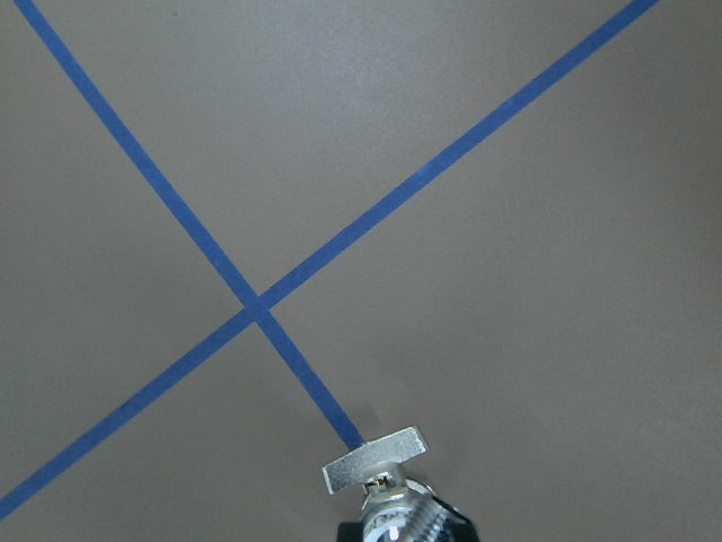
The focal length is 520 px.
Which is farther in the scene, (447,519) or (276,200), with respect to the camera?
(276,200)

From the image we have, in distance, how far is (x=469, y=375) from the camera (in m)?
0.286

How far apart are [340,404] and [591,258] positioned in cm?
16.2

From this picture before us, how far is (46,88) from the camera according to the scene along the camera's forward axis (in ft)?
1.092

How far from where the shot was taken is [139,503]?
0.292 meters

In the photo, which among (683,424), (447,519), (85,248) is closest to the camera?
(447,519)

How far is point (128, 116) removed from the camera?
0.326 meters

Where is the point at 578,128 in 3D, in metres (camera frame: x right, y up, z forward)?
(0.125, 0.081, 0.301)

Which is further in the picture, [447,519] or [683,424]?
[683,424]

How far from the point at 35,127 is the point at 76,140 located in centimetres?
3.0

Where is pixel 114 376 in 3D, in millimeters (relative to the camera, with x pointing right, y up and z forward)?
(-143, -63, 302)

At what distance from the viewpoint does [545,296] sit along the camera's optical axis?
28.9 cm

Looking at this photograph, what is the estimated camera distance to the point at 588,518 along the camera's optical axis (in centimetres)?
27.1

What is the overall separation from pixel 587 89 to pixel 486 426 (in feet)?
0.660

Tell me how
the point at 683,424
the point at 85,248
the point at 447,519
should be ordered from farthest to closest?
the point at 85,248 → the point at 683,424 → the point at 447,519

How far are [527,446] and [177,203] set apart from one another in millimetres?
243

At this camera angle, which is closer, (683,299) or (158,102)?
(683,299)

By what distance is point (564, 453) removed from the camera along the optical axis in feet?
0.907

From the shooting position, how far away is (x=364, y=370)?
0.292m

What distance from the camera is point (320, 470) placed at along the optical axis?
0.939ft

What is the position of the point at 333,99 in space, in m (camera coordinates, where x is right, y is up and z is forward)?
(-0.017, 0.102, 0.315)

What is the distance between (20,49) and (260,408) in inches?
11.06

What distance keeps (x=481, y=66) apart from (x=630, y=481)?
0.246m
